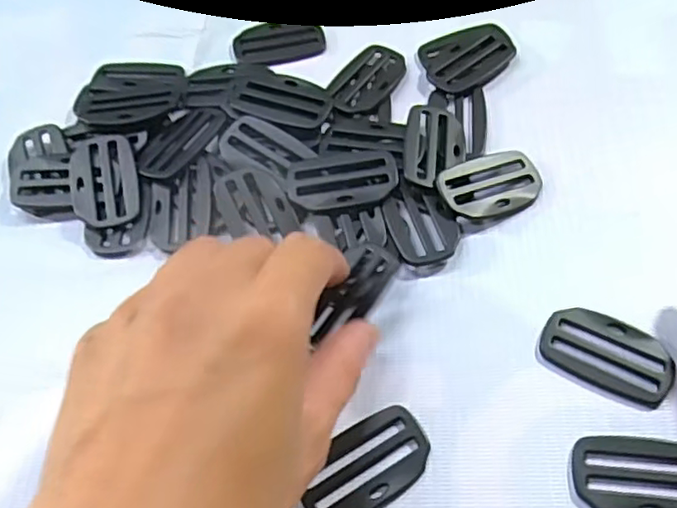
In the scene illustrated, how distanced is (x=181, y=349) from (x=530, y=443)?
0.413 ft

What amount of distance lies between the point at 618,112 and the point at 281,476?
0.228 metres

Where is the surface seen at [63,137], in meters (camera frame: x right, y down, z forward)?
(-0.127, -0.054, 0.300)

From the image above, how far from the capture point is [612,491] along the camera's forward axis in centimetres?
20.2

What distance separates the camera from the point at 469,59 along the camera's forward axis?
1.001 feet

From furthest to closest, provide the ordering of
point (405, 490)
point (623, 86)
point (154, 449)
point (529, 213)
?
point (623, 86) → point (529, 213) → point (405, 490) → point (154, 449)

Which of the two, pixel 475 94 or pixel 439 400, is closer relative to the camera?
pixel 439 400

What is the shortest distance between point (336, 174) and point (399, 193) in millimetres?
28

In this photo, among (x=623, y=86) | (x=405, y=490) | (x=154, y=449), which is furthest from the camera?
(x=623, y=86)

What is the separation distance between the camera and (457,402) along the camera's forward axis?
223mm

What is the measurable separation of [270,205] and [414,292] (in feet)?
0.233

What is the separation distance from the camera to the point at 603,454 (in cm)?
20.9

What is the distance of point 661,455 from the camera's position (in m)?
0.208

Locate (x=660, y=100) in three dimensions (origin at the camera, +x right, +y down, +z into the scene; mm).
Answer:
(151, -72, 289)

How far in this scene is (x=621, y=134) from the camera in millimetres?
283

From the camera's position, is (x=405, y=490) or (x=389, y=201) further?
(x=389, y=201)

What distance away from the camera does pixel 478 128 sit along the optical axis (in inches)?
11.34

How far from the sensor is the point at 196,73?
0.317 m

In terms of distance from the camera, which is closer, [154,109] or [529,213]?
[529,213]

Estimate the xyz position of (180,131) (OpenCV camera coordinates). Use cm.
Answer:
(-7.2, -5.6, 29.2)

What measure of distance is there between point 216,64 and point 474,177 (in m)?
0.145

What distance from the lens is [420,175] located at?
0.264 m

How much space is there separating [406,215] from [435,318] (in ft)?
0.154
